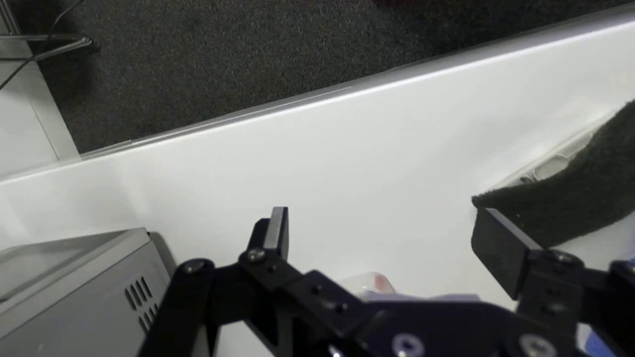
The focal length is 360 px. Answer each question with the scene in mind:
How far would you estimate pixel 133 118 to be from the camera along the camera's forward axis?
5.505 feet

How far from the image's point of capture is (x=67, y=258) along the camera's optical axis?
21.31 inches

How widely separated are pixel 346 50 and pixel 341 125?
0.894m

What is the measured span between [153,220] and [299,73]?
34.67 inches

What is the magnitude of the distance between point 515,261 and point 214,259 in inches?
19.85

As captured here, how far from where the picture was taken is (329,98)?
41.9 cm

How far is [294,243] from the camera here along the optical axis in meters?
0.505

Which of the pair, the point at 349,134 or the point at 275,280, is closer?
the point at 275,280

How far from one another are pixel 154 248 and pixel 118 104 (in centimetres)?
135.9

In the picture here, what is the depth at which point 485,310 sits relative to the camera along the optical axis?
3.82 inches

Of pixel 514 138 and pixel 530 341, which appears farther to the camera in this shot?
pixel 514 138

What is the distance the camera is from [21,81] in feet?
5.613

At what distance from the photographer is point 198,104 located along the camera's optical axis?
1517 millimetres

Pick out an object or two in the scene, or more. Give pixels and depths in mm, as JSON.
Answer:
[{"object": "towel", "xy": [577, 193], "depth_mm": 303}]

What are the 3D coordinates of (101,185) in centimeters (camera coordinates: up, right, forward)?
(-0.9, -35.9, 60.1)

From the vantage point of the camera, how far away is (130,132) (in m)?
1.721

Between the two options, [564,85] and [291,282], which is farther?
[564,85]

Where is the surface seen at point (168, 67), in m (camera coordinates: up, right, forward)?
(0.463, -0.616, 1.498)
